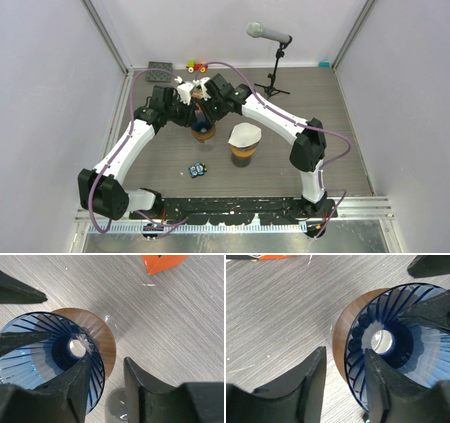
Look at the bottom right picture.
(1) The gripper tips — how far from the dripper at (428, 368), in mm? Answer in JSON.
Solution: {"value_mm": 74}
